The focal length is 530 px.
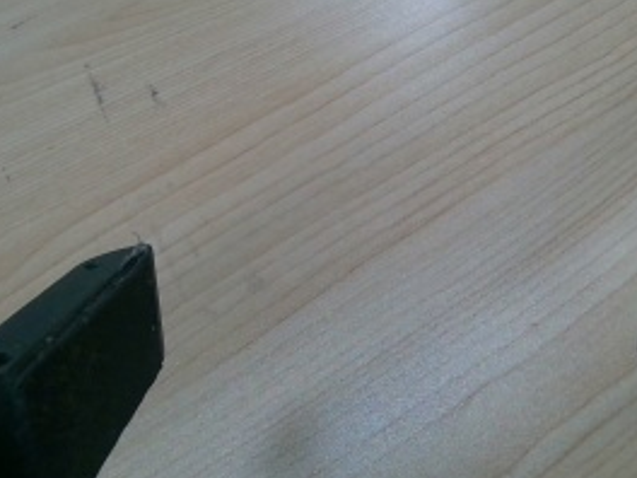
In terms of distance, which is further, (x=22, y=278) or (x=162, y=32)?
(x=162, y=32)

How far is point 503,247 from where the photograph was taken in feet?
0.503

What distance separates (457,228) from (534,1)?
0.363 feet

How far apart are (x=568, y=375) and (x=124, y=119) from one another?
0.182 meters

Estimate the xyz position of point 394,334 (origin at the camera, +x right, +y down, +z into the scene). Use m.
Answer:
(0.021, 0.027, 0.146)

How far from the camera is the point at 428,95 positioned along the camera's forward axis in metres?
0.188

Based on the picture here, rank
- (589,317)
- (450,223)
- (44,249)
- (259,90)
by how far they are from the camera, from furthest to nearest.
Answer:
(259,90)
(44,249)
(450,223)
(589,317)

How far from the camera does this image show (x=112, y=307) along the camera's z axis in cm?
8.1

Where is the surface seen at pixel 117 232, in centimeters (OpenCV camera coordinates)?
(-6.9, -0.2, 18.3)

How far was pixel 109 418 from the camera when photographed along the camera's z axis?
0.274ft

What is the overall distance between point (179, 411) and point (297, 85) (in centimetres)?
12.5

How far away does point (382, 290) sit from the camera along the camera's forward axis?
0.154 metres

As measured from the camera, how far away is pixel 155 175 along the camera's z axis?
0.193 metres

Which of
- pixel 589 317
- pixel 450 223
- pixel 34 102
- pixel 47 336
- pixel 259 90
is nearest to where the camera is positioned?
pixel 47 336

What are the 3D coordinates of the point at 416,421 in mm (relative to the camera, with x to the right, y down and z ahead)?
(25, 47, 134)

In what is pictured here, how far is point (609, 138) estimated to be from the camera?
16.5 cm

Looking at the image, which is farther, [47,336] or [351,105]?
[351,105]

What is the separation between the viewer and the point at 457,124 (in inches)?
7.07

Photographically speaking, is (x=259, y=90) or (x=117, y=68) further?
(x=117, y=68)

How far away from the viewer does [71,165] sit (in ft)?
0.667

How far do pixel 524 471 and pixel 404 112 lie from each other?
4.77 inches

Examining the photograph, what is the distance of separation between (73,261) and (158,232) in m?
0.030

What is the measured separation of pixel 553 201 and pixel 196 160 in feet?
0.404
